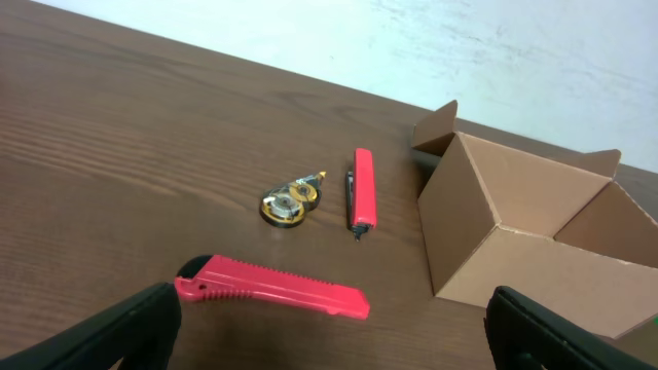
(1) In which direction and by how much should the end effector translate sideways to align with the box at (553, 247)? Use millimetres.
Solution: Right: 164 millimetres
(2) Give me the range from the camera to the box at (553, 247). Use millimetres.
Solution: 244 millimetres
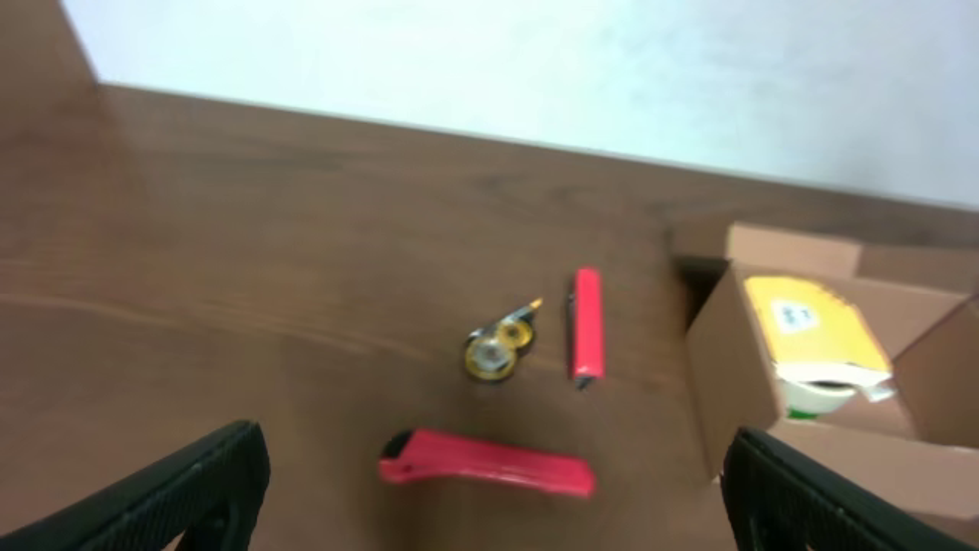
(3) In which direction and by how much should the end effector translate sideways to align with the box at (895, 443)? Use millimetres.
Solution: Right: 237 millimetres
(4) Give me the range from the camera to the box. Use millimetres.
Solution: 289 millimetres
